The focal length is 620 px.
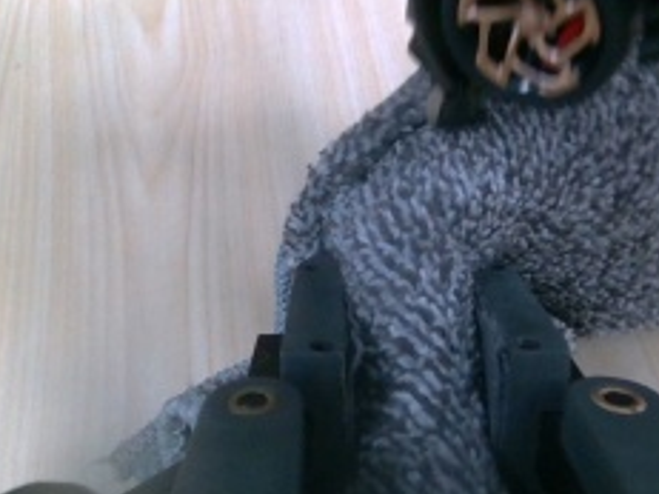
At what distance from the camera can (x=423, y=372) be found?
0.270ft

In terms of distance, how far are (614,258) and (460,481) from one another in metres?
0.049

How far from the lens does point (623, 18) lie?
6.2 cm

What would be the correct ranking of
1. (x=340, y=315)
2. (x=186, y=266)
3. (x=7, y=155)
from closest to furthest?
(x=340, y=315), (x=186, y=266), (x=7, y=155)

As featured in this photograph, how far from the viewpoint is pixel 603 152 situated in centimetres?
9.3

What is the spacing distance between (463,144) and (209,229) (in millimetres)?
106

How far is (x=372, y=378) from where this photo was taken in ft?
0.276

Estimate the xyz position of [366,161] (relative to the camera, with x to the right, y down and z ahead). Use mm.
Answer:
(6, -14, 101)

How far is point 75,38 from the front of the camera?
0.784ft

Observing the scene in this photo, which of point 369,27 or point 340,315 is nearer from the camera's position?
point 340,315

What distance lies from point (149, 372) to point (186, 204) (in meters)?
0.053

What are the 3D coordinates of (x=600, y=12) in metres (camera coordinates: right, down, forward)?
(0.028, -0.024, 0.063)

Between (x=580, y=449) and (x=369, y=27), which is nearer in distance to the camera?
(x=580, y=449)

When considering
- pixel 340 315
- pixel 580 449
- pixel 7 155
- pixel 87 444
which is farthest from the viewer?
pixel 7 155

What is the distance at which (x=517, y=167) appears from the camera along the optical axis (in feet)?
0.304

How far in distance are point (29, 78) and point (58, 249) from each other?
8.1 cm

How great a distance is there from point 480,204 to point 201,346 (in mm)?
97

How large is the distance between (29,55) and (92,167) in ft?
0.223

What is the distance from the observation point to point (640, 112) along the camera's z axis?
0.092 metres

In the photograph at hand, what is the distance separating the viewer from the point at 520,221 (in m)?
0.095

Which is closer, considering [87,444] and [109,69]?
[87,444]

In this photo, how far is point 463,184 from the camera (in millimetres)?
92

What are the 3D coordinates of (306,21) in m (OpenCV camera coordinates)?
(-0.008, -0.080, 0.222)
